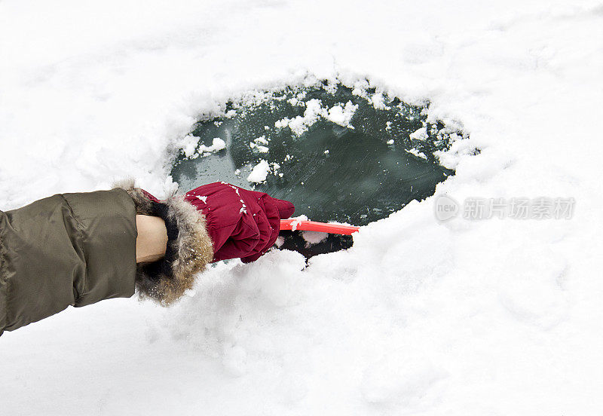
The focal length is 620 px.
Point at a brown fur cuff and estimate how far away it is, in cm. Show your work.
Location: (178, 249)
Endpoints: (167, 199), (178, 298)
Apparent size = sqrt((178 - 167)**2 + (298 - 199)**2) = 100 px
True size ~ 12.6 cm
Distance from the camera = focal length * true size / apparent size = 620 * 12.6 / 100 = 78.1 cm
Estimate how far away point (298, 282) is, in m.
1.009
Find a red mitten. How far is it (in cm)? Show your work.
Location: (205, 233)
Endpoints: (137, 264), (286, 201)
Apparent size = sqrt((286 - 137)**2 + (264 - 201)**2) = 162 px
True size ~ 21.2 cm
Distance from the camera = focal length * true size / apparent size = 620 * 21.2 / 162 = 81.1 cm
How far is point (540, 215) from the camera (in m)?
0.966
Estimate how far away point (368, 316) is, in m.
0.949
